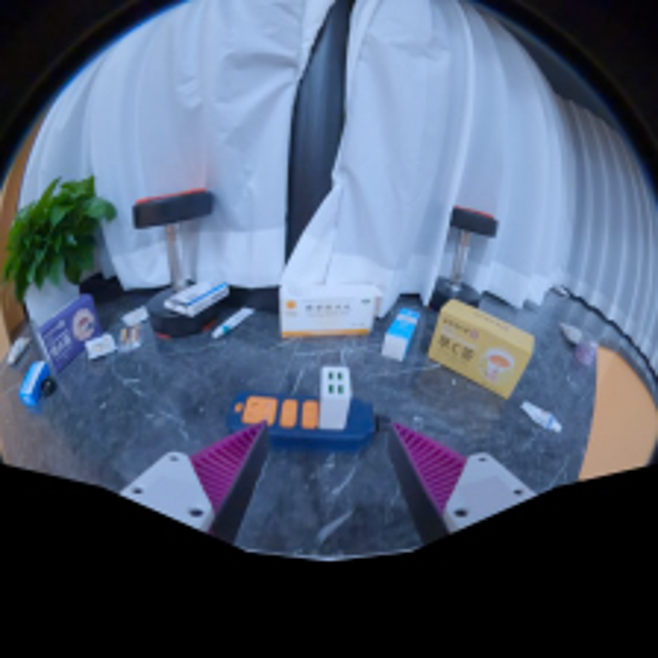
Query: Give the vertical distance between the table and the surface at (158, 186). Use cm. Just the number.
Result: 29.5
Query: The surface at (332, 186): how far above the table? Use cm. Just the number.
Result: 26.7
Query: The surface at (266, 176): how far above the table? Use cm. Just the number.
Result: 28.4
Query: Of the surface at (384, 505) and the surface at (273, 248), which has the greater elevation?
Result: surface at (273, 248)
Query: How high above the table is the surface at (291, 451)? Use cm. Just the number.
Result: 0.0
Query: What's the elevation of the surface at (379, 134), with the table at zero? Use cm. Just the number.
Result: 37.6
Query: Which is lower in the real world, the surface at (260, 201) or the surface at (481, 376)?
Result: surface at (481, 376)
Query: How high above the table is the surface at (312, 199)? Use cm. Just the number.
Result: 24.0
